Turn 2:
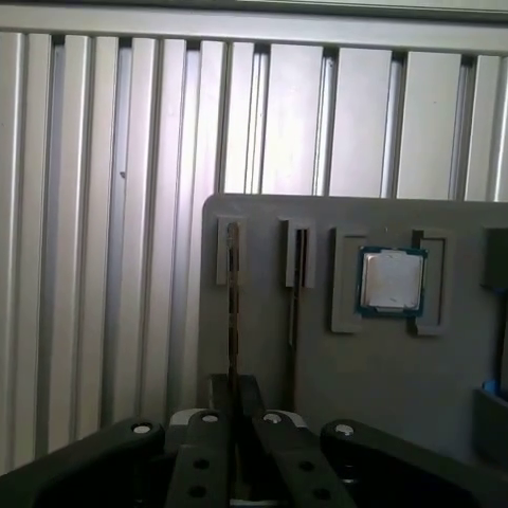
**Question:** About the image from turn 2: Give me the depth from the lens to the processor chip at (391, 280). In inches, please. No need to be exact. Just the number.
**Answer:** 9

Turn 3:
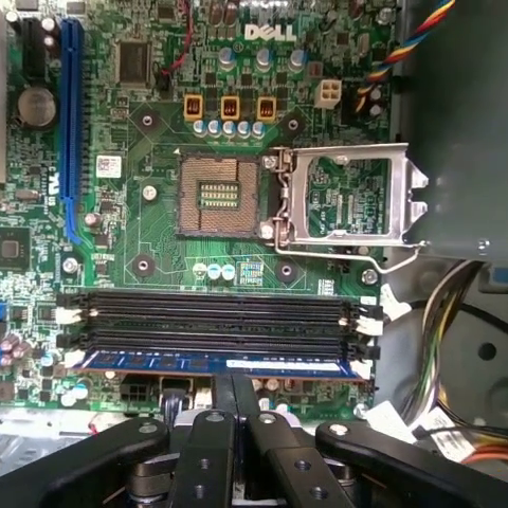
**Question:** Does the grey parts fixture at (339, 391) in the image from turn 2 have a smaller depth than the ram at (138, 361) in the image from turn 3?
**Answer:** no

